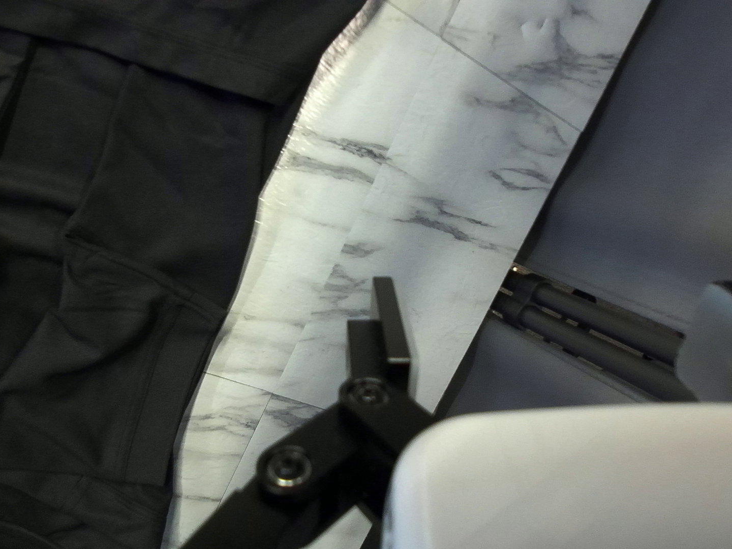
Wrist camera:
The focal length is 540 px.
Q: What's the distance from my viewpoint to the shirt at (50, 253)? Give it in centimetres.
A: 33.7 cm.
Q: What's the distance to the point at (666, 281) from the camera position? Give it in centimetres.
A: 39.4 cm.
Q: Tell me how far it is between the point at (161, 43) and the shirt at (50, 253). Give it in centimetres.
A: 15.4 cm.
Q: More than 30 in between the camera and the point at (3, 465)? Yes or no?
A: No.
